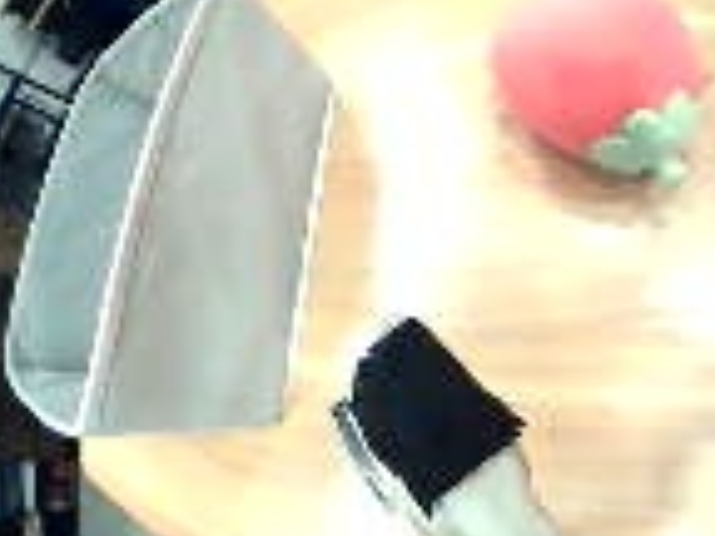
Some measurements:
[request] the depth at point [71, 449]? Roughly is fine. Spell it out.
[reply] one hundred sixty-seven centimetres
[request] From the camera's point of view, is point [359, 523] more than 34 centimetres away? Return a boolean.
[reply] false
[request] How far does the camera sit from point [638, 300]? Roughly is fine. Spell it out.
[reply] nineteen centimetres
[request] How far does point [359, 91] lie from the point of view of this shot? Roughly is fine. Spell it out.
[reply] thirty-three centimetres
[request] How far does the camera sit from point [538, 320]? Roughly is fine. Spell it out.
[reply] twenty-two centimetres
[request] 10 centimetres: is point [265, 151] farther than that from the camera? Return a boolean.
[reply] true
